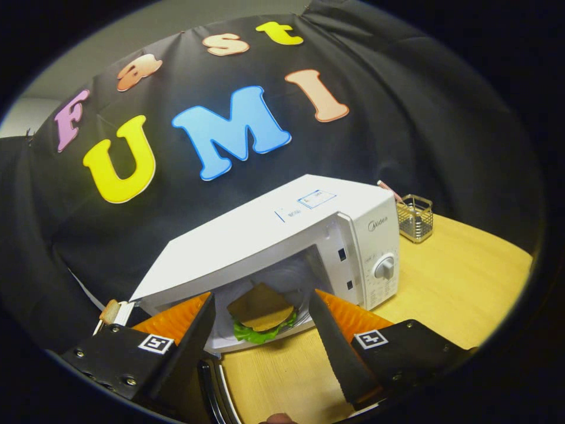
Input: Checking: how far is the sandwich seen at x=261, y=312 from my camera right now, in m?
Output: 0.284
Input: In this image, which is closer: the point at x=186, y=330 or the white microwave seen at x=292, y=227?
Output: point at x=186, y=330
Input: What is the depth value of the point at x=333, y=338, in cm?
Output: 8.1
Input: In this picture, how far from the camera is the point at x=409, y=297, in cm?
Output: 28.4
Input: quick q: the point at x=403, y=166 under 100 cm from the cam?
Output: yes
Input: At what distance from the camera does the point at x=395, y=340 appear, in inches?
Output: 2.3
